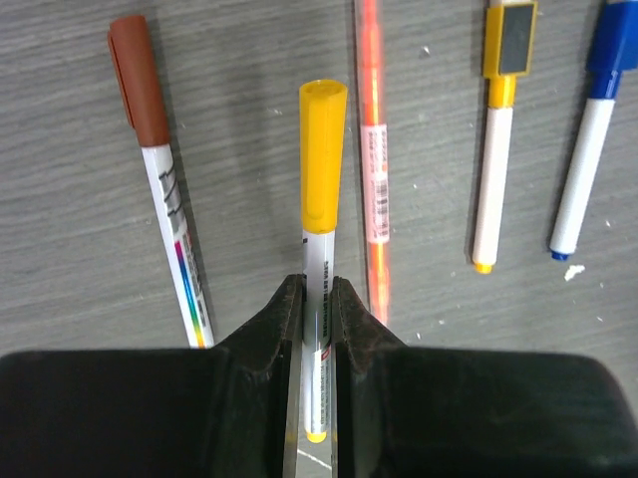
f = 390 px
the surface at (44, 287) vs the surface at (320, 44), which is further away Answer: The surface at (44, 287).
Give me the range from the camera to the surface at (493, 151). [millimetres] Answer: ~157 mm.
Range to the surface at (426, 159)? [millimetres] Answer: ~163 mm.
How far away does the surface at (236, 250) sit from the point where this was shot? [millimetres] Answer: ~170 mm.
